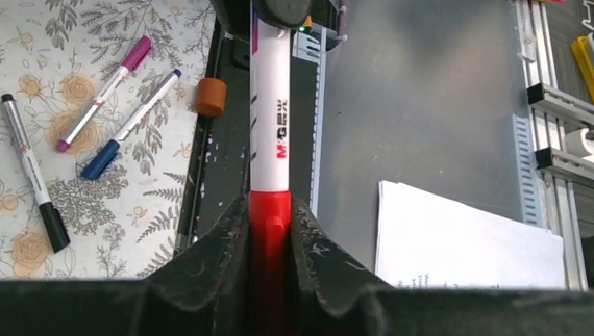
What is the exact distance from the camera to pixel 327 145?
20.31 inches

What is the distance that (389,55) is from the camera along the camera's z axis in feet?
1.984

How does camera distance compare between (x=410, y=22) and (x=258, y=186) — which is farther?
(x=410, y=22)

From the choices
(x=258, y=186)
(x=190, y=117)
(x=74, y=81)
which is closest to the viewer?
(x=258, y=186)

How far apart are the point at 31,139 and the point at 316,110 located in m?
0.293

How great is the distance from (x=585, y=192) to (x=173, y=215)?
2.219 ft

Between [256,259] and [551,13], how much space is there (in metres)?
3.015

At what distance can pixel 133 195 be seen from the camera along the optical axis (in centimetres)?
40.1

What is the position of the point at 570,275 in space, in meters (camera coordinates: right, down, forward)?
(0.390, 0.153, 0.660)

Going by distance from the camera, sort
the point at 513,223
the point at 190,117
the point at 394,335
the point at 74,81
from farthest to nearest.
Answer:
1. the point at 513,223
2. the point at 190,117
3. the point at 74,81
4. the point at 394,335

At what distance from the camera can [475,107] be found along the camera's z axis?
0.663 metres

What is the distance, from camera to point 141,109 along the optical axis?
41.4cm

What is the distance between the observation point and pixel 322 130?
518mm

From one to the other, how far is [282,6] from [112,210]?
1.095 feet

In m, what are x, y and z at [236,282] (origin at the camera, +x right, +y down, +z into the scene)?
(-0.012, 0.021, 0.084)

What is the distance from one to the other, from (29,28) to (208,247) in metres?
0.398

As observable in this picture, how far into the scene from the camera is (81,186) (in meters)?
0.382

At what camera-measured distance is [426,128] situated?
1.975 feet

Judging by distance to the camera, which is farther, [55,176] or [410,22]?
[410,22]

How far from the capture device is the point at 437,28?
0.669 metres

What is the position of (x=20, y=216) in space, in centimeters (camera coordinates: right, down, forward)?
(-22.5, 4.0, 35.3)

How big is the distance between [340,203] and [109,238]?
24.3 cm
